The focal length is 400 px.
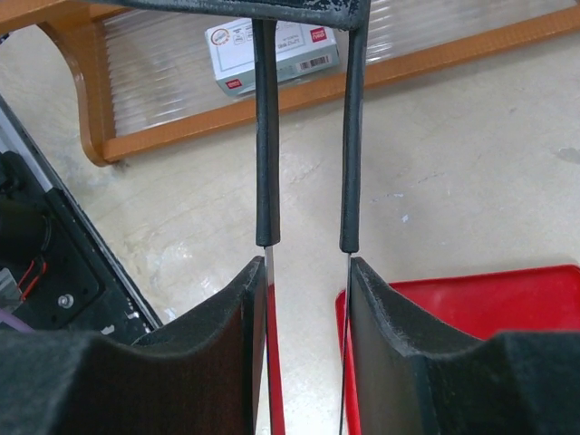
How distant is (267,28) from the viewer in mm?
130

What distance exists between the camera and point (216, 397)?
61 mm

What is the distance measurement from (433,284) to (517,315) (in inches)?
2.68

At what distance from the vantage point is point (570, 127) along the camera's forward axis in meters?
0.32

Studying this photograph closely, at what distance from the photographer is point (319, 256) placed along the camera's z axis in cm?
35.2

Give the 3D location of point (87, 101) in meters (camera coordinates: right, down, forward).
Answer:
(-0.197, -0.113, 0.396)

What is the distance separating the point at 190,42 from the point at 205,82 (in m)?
0.05

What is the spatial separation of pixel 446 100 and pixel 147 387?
1.216ft

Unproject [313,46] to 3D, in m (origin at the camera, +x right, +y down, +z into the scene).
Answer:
(0.020, -0.145, 0.336)

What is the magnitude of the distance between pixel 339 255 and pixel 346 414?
0.13 metres

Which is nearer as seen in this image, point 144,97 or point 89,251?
point 89,251

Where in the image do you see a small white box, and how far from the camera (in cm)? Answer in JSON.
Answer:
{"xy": [303, 50], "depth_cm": 33.8}

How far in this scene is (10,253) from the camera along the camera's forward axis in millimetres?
367

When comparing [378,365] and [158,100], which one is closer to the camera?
[378,365]

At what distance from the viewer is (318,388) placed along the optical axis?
0.33 m

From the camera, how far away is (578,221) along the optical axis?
30.8 centimetres

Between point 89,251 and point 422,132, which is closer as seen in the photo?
point 422,132

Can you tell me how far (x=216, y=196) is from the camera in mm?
388
